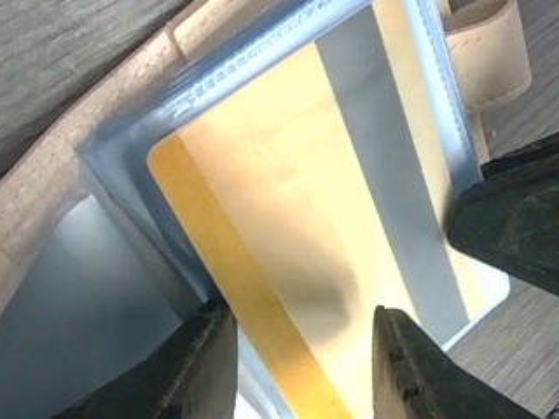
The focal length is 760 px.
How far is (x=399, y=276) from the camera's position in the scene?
0.529ft

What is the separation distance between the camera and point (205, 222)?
131 mm

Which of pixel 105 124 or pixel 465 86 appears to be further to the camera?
pixel 465 86

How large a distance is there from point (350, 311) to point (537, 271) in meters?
0.039

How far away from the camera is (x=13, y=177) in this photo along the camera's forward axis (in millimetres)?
116

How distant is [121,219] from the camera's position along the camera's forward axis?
0.421ft

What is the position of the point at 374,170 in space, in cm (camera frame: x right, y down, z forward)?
(1.9, -0.8, 14.7)

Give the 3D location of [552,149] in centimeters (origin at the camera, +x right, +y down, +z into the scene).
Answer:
(5.7, -1.3, 15.6)

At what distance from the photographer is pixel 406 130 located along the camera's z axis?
5.82 inches

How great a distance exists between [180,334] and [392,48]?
64mm

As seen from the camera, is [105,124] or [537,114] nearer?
[105,124]

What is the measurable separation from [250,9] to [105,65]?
0.028 m

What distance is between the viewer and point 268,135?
0.132 metres

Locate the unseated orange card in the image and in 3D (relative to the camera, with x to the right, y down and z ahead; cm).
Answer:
(327, 206), at (0.9, 0.0, 14.4)

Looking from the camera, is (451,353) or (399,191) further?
(451,353)

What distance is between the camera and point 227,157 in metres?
0.129

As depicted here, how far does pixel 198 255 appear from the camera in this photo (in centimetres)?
13.5

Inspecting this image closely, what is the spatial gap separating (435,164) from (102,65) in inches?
2.78
